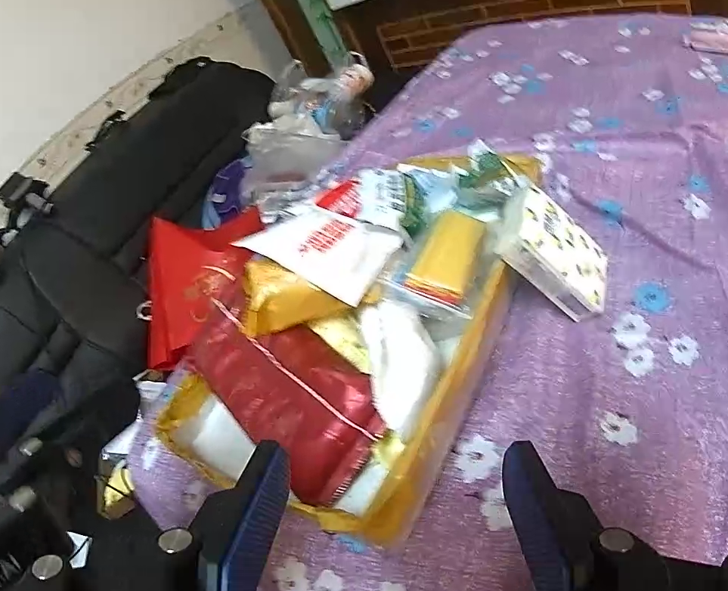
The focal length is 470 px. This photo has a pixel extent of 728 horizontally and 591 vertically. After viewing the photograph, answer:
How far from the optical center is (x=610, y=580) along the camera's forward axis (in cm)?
6.0

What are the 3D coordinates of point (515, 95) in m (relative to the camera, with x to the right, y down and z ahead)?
(0.179, -0.246, 0.509)

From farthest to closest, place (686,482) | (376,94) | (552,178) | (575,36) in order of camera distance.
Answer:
(376,94)
(575,36)
(552,178)
(686,482)

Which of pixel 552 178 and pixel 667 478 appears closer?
pixel 667 478

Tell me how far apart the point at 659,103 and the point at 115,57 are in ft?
4.893

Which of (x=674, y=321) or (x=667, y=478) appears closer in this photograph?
(x=667, y=478)

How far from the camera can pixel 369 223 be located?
0.293 m

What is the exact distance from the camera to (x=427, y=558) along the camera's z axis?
0.193 metres

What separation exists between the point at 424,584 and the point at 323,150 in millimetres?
996

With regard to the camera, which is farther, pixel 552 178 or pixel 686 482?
pixel 552 178

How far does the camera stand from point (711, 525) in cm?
14.3

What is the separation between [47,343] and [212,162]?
681 mm

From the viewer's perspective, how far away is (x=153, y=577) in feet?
0.205

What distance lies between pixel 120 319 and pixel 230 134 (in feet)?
2.140

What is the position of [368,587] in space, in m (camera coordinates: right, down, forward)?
(0.000, 0.140, 0.193)

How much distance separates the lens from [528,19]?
3.531 ft

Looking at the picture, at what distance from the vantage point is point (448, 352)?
224 millimetres

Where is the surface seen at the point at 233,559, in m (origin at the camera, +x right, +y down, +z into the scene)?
(-0.024, 0.047, 0.072)

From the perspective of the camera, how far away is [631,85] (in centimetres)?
43.5

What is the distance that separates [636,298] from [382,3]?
1.382 meters

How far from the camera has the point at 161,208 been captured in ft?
3.793

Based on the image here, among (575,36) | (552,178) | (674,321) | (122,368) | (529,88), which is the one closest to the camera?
(674,321)

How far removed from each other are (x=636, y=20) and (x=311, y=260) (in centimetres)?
69.8
